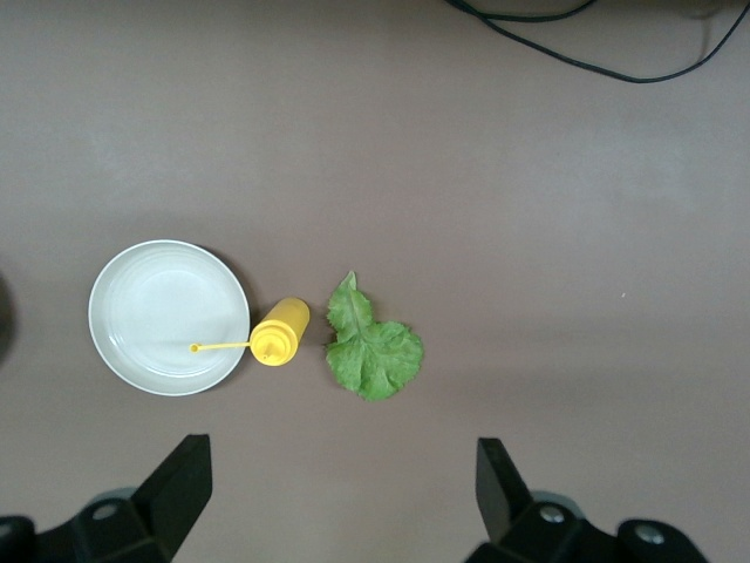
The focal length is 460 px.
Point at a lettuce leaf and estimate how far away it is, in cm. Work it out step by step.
Pixel: (373, 351)
Endpoints: (327, 307), (403, 385)
Size in pixels = sqrt((403 - 327)**2 + (385 - 307)**2) = 109 px
Real size ~ 14.5 cm
Depth = focal length * real size / size in pixels = 460 * 14.5 / 109 = 61.2 cm
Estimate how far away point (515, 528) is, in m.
0.101
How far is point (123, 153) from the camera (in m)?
0.557
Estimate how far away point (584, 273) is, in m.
0.598
